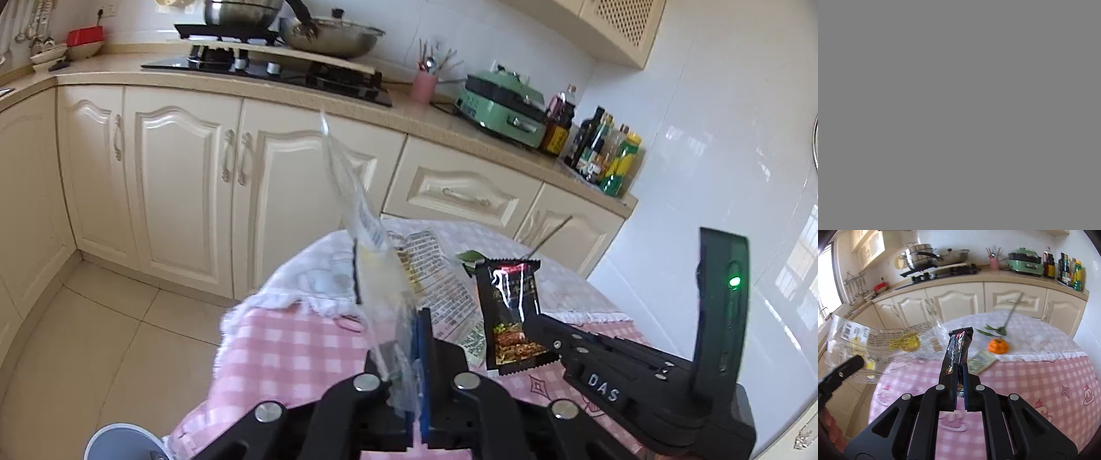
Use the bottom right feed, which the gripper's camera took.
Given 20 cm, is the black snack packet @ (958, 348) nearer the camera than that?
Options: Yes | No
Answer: Yes
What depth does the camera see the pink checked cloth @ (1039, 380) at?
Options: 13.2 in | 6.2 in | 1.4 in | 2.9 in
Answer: 6.2 in
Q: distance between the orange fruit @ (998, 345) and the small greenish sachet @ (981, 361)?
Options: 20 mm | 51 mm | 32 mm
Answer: 51 mm
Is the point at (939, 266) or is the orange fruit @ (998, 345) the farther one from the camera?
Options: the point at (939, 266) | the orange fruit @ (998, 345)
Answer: the point at (939, 266)
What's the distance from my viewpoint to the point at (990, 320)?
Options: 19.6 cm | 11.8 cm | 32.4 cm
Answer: 32.4 cm
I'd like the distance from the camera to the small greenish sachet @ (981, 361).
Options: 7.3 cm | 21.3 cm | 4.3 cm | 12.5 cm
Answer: 21.3 cm
